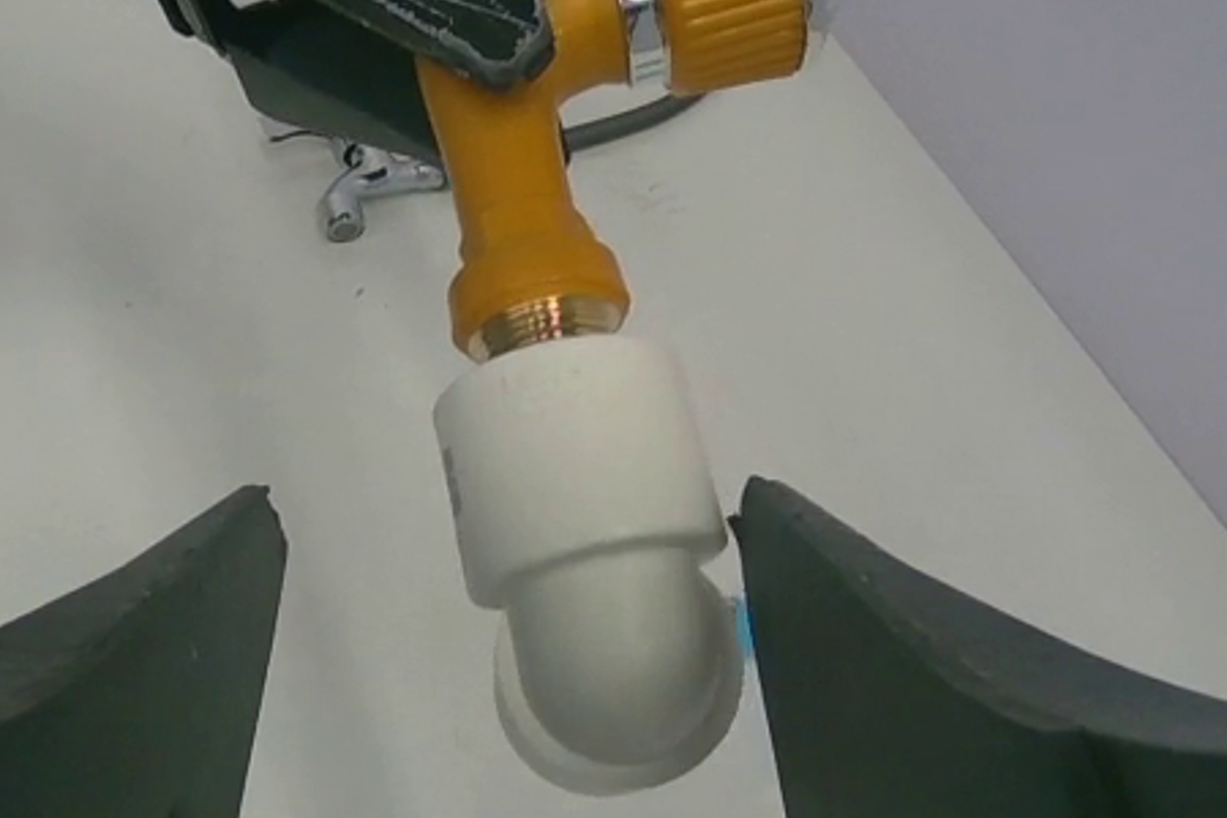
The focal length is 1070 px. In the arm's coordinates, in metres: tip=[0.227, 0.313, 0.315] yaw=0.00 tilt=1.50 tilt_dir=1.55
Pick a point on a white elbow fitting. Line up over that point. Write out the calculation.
White elbow fitting: at (587, 538)
Where the gripper would land: (511, 512)
Offset right in the picture ≈ 0.004 m
Offset up in the picture ≈ -0.013 m
Picture right, in the arm's axes = (cos(yaw), sin(yaw)) = (cos(0.00), sin(0.00)) = (1.000, 0.000)
Picture up, in the arm's axes = (-sin(yaw), cos(yaw)) = (0.000, 1.000)
Move = offset right * picture right + offset up * picture up = 0.004 * (1.000, 0.000) + (-0.013) * (0.000, 1.000) = (0.004, -0.013) m
New position = tip + move = (0.227, 0.313) + (0.004, -0.013) = (0.231, 0.300) m
Length of the move = sqrt(0.004^2 + (-0.013)^2) = 0.014 m
Lined up already (within 0.02 m)? 0.014 < 0.02, so yes
